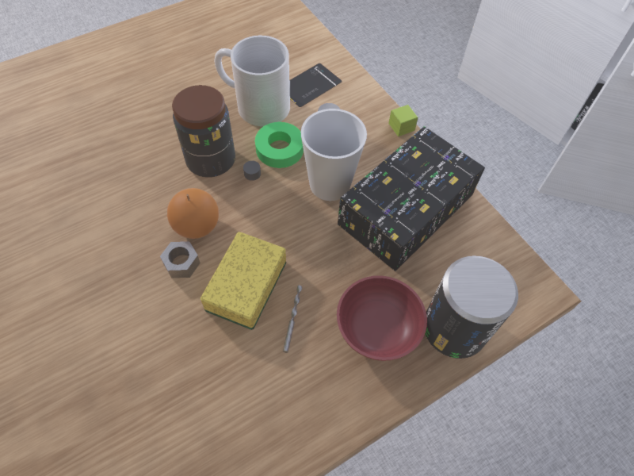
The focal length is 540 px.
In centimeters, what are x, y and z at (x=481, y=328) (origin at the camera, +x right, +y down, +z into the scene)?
(16.0, 8.8, 52.4)

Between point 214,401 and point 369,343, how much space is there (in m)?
0.181

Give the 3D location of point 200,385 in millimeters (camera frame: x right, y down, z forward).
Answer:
(-125, 159, 583)

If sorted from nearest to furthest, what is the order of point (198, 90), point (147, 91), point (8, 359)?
1. point (8, 359)
2. point (198, 90)
3. point (147, 91)

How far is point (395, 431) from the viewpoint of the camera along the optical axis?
4.235 feet

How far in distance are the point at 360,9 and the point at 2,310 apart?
6.096ft

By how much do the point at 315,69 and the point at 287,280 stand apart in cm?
36.7

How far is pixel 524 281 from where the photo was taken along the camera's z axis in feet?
2.156

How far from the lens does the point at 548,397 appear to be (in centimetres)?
134.2

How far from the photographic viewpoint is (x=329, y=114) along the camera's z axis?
66.2 centimetres

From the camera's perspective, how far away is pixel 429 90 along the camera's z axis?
1.888 m

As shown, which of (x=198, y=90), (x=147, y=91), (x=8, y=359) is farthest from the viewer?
(x=147, y=91)

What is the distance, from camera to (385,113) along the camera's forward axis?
31.29 inches

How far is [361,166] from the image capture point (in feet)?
2.436

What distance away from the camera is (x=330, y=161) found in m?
0.625

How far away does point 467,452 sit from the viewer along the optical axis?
1271 mm

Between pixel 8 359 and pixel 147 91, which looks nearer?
pixel 8 359

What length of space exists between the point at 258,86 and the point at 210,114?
102mm

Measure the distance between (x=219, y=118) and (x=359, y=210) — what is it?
0.660 ft

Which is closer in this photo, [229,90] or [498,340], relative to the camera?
[498,340]

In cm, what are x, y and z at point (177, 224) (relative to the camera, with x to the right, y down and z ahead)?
(-16.6, -1.5, 63.8)

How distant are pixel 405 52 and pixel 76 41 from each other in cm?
138.0
